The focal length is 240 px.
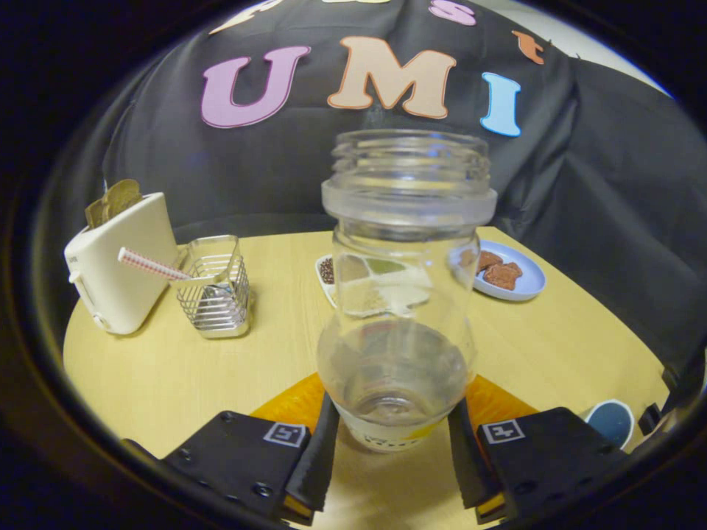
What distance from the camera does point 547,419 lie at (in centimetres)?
4.9

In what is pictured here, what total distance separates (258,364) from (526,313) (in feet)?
1.27

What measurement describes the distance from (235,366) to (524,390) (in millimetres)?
325

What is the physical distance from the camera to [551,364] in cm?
20.8

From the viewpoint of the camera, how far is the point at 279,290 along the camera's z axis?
339 mm

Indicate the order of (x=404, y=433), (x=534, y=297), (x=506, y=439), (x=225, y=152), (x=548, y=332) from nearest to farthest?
(x=506, y=439) → (x=404, y=433) → (x=548, y=332) → (x=534, y=297) → (x=225, y=152)

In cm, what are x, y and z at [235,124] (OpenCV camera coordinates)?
(-32.6, -40.9, 45.8)

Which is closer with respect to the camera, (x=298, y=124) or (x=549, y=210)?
(x=298, y=124)

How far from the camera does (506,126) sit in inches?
22.57

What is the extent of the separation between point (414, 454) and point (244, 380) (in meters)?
0.18

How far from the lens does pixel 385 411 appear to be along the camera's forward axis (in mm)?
75

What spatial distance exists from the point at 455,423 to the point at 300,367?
0.18 meters

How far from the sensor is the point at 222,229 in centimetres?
60.3

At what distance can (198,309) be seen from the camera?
0.25m

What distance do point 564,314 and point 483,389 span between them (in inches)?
14.22

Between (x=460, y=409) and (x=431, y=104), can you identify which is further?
(x=431, y=104)

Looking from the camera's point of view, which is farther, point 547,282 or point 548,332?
point 547,282

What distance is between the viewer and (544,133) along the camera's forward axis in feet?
1.94

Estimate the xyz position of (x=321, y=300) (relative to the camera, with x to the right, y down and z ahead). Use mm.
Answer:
(-45, 55, 324)

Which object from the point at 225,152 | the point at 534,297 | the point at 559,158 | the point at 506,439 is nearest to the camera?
the point at 506,439

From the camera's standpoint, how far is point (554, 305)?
31.6 cm

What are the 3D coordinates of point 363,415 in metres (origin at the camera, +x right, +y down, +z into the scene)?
(0.001, 0.067, 0.078)

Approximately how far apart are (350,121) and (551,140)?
82.5 cm
